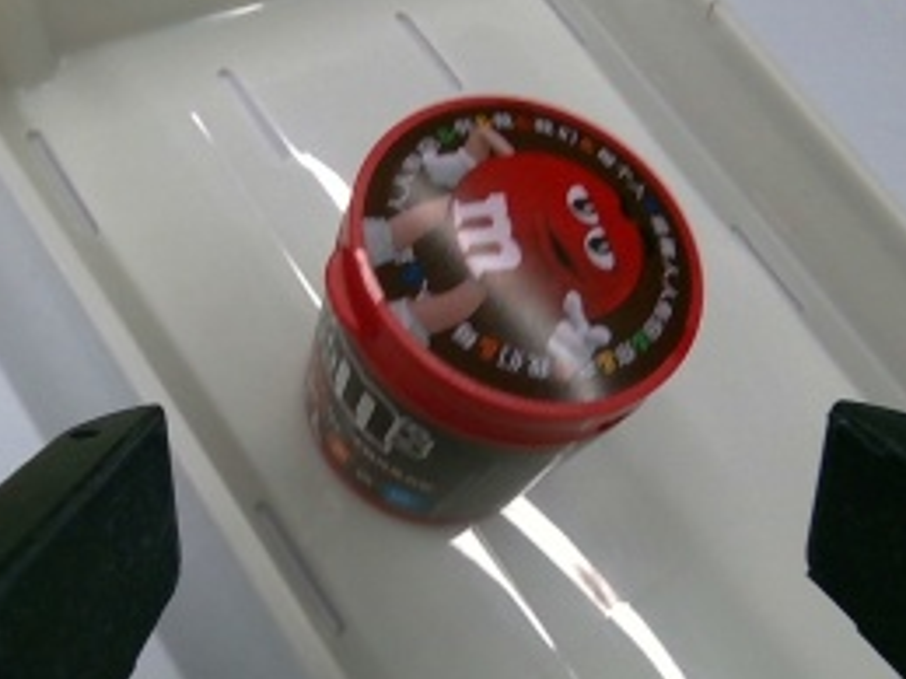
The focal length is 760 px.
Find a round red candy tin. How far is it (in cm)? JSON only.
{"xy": [512, 320], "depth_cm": 12.0}
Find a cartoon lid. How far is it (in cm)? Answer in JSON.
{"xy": [522, 229], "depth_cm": 12.6}
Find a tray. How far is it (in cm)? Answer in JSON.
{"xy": [578, 652], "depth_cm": 18.3}
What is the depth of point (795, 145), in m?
0.228
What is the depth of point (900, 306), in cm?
22.4
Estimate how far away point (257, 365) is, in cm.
19.0
